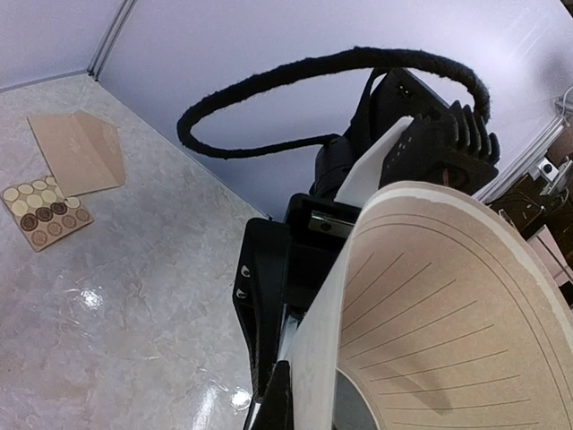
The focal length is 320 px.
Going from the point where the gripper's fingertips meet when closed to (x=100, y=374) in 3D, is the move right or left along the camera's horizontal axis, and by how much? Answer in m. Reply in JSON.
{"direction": "left", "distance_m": 0.213}

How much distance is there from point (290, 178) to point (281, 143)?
0.088 m

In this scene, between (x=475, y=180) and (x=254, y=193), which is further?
(x=254, y=193)

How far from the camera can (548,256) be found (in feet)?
10.510

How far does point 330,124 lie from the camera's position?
68.5 centimetres

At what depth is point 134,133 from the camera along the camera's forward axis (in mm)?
626

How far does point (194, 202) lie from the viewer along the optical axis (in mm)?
613

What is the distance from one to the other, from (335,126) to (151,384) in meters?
0.607

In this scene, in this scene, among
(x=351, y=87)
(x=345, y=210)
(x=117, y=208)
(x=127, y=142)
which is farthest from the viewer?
(x=351, y=87)

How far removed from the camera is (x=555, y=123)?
1.878 ft

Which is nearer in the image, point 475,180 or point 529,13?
point 475,180

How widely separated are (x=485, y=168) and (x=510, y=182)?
2.449 feet

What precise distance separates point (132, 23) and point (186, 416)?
85.6 centimetres

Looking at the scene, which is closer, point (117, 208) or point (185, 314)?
point (185, 314)

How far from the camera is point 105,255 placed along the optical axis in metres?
0.396

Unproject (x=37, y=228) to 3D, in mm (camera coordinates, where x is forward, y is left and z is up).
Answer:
(335, 339, -18)

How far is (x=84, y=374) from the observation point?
10.66 inches

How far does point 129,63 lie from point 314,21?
0.487 metres

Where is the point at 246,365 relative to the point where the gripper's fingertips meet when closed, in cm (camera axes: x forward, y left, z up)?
(33.6, 6.2, -16.9)

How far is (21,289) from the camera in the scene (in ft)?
0.904

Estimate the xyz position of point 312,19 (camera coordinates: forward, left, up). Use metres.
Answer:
(0.597, -0.053, 0.426)

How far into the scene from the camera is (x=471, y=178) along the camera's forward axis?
0.108 meters

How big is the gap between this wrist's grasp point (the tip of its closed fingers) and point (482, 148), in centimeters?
10.2

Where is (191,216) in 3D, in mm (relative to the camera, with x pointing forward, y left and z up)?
(579, 182, -1)

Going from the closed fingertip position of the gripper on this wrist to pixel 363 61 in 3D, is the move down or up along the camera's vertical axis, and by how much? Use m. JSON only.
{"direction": "up", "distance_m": 0.096}

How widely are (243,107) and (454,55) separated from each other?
501 millimetres

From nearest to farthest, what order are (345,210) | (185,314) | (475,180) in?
(475,180)
(345,210)
(185,314)
